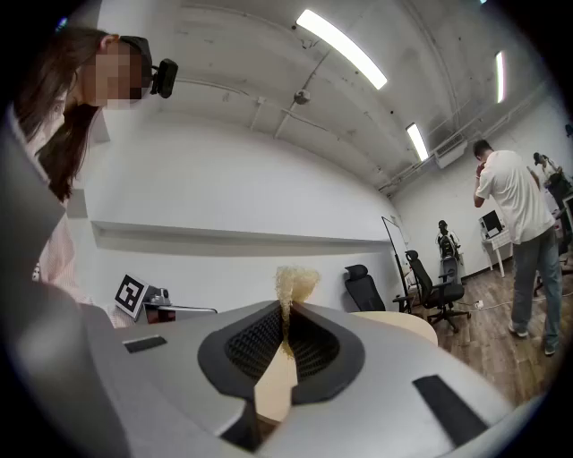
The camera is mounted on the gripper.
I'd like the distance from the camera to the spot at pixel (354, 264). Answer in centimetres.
170.5 centimetres
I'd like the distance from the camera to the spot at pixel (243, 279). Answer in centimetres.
93.6 centimetres
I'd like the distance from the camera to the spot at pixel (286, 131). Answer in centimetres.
175.8 centimetres
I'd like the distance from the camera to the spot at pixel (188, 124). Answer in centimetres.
109.7 centimetres
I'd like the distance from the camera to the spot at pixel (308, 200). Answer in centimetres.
149.9 centimetres
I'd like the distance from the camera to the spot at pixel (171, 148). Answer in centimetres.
89.4 centimetres
